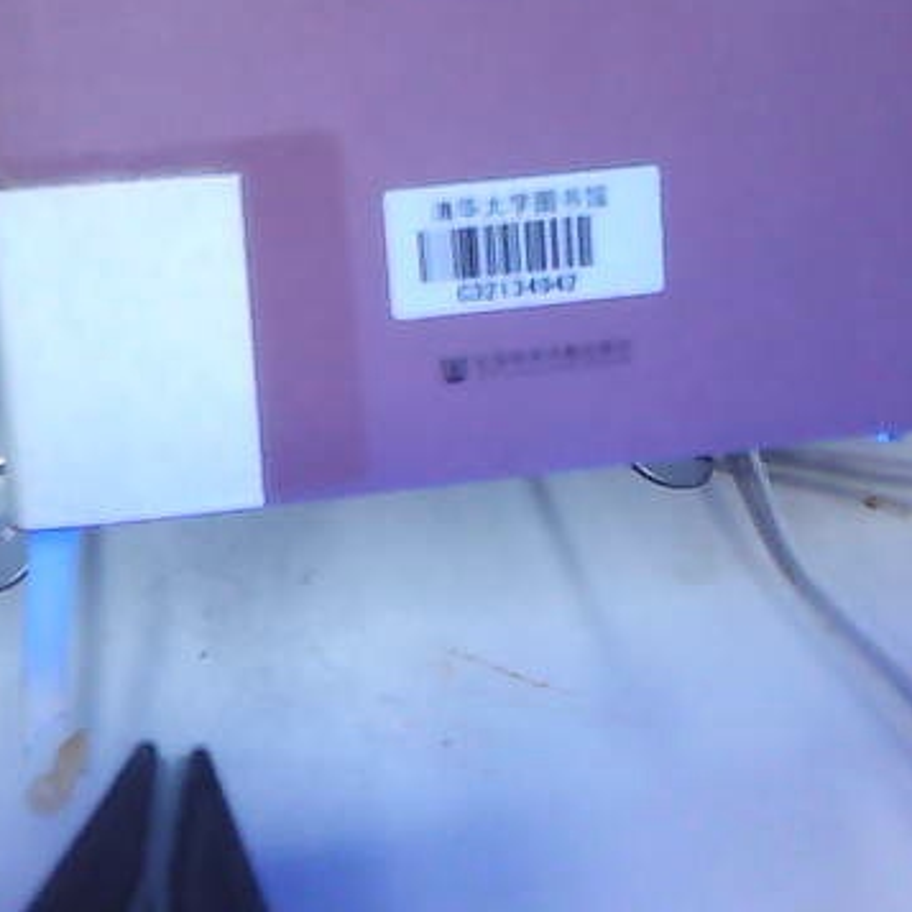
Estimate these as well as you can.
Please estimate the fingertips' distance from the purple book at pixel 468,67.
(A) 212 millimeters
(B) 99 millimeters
B
